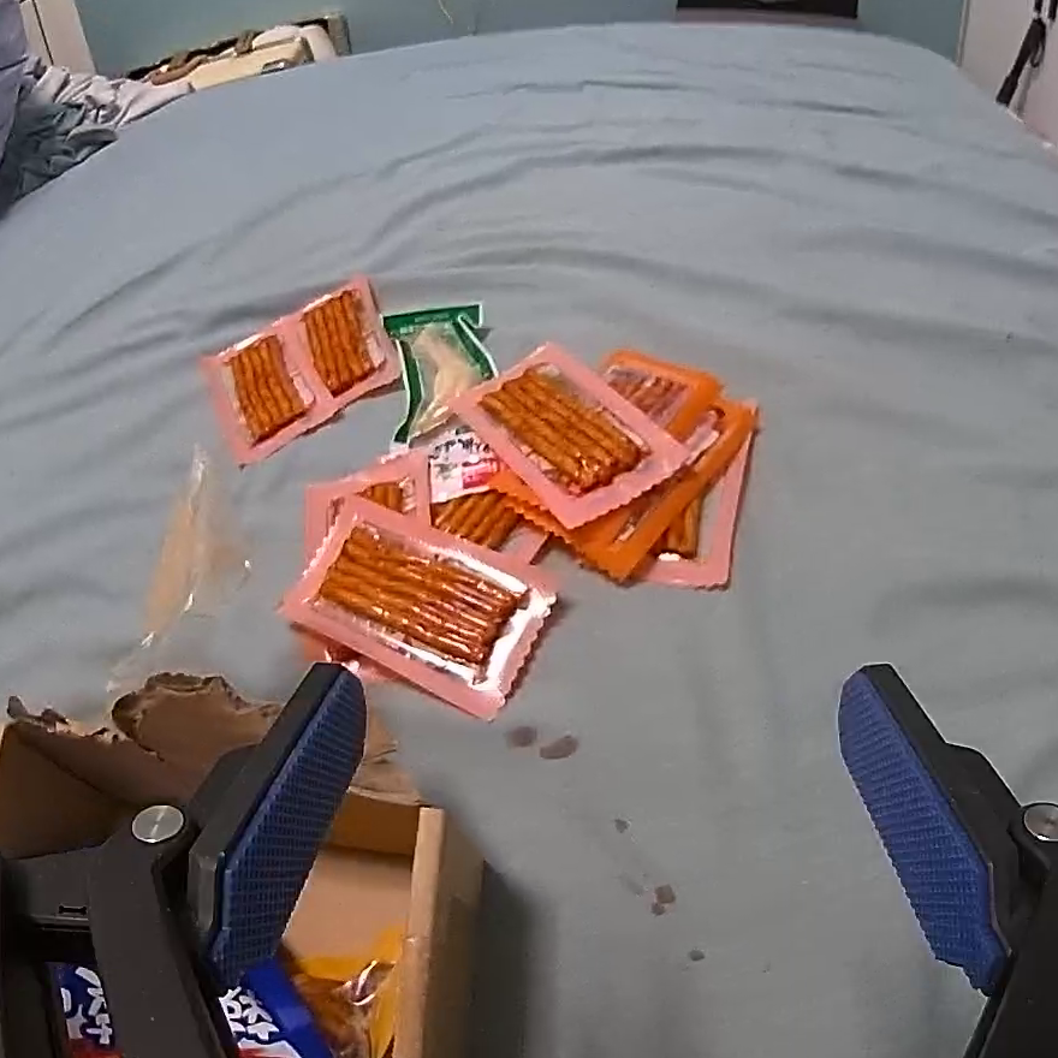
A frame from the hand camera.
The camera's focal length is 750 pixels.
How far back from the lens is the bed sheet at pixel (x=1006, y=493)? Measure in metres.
about 0.316 m

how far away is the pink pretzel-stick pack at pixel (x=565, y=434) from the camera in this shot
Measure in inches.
about 13.6 in

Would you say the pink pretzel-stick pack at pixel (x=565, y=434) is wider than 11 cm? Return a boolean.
false

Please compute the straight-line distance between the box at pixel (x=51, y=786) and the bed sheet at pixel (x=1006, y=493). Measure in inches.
about 17.2 in

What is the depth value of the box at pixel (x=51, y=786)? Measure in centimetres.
about 21.4 cm

